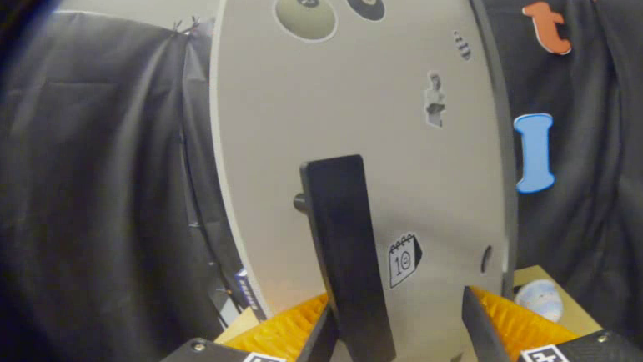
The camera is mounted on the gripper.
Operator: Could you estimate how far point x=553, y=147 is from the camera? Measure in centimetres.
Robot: 62.2 cm, roughly.
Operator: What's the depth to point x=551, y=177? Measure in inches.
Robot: 25.0 in, roughly.
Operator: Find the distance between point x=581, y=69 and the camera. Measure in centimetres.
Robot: Around 54.3 cm.
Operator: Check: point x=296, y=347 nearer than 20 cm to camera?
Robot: Yes
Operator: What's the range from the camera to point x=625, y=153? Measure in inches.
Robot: Close to 19.2 in.
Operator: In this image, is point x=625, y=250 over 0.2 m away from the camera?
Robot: Yes
